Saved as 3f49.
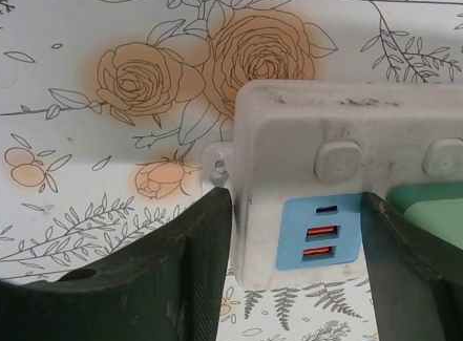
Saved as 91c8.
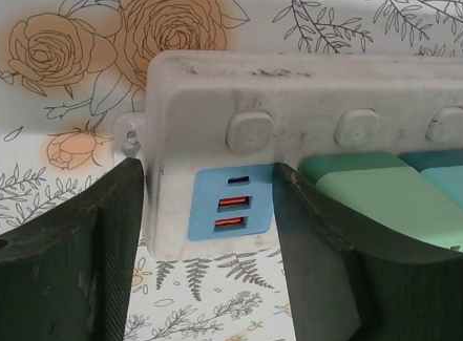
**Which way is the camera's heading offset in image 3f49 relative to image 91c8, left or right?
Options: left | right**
left

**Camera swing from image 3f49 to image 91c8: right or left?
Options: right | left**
right

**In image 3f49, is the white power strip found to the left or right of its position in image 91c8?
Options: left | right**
right

